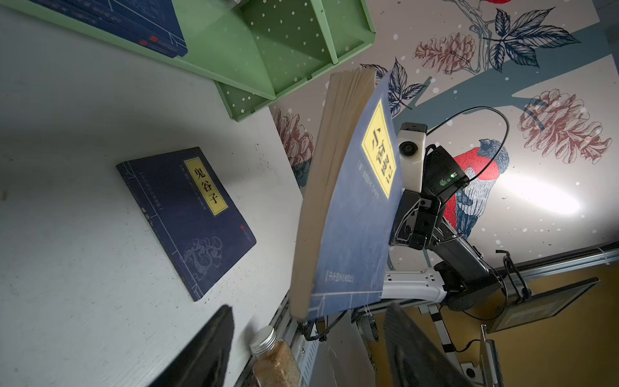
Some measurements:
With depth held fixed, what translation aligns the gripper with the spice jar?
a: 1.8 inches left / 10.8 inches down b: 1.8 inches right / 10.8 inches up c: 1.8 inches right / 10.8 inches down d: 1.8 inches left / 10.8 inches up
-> a: 1.8 inches left / 10.8 inches down
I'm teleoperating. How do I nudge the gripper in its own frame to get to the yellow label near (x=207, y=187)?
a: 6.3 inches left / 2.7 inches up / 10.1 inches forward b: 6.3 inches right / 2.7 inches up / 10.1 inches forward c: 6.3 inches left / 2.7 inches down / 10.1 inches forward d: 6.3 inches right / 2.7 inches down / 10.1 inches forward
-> c: 6.3 inches left / 2.7 inches down / 10.1 inches forward
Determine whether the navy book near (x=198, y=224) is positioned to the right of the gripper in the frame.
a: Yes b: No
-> b: No
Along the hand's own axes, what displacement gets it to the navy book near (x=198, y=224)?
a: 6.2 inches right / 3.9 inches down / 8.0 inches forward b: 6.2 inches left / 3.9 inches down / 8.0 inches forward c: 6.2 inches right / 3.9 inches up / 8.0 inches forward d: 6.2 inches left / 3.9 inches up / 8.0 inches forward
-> b: 6.2 inches left / 3.9 inches down / 8.0 inches forward
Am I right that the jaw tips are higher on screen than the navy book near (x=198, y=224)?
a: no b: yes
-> a: no
